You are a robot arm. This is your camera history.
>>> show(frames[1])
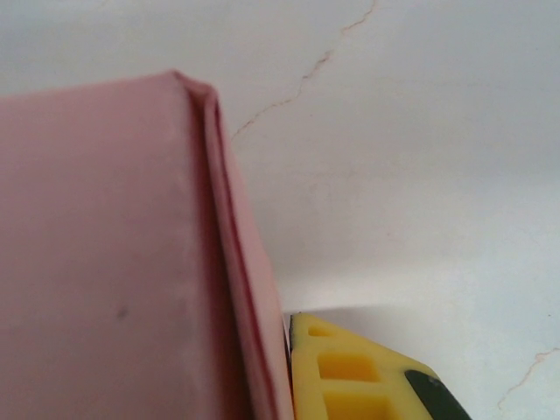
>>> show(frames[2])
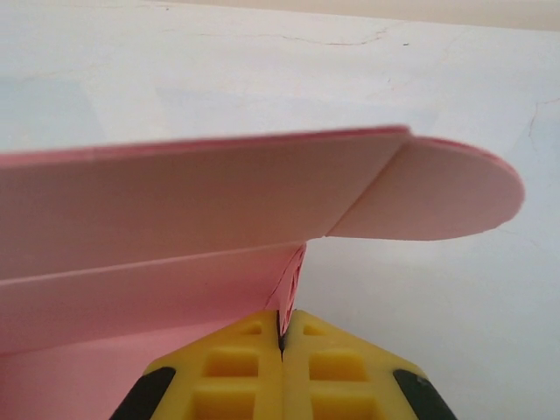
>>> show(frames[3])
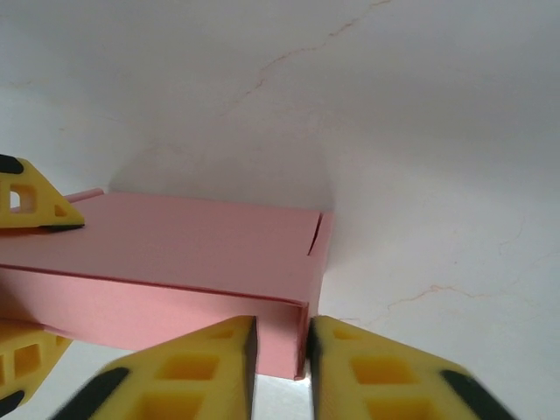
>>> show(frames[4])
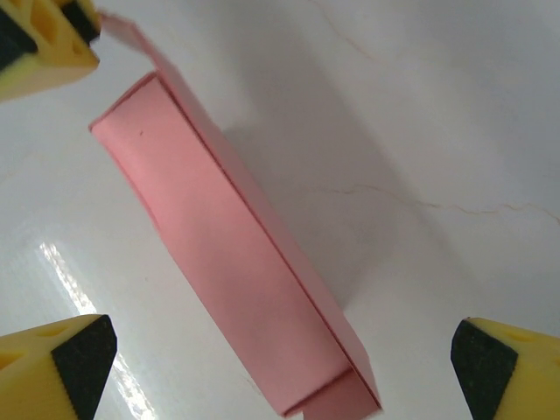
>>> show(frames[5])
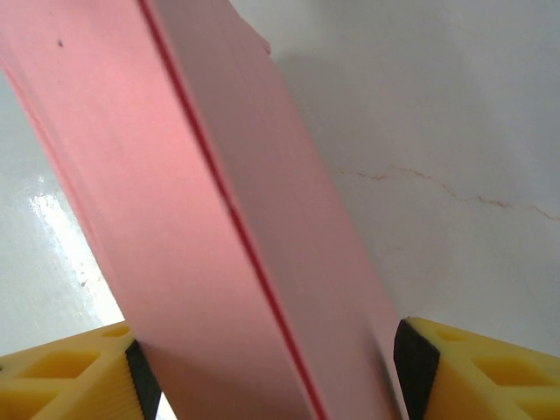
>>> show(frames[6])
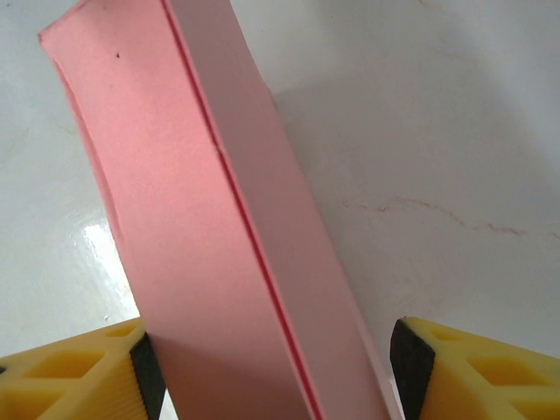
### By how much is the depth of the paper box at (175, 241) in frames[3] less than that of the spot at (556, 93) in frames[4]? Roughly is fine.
13 centimeters

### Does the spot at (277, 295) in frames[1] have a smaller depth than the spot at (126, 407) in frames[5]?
no

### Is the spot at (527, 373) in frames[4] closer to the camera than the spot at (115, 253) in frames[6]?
yes

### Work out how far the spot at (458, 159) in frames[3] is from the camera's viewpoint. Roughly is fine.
20 centimeters

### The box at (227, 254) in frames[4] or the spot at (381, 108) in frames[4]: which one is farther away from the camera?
the spot at (381, 108) in frames[4]

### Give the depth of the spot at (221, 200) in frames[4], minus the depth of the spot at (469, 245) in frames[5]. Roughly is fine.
-3 centimeters

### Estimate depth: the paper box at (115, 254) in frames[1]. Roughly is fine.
13 centimeters

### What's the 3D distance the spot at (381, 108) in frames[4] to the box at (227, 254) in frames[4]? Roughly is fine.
18 centimeters

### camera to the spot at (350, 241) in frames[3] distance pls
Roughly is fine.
21 centimeters

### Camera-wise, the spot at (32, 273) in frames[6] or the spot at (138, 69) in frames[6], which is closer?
the spot at (138, 69) in frames[6]

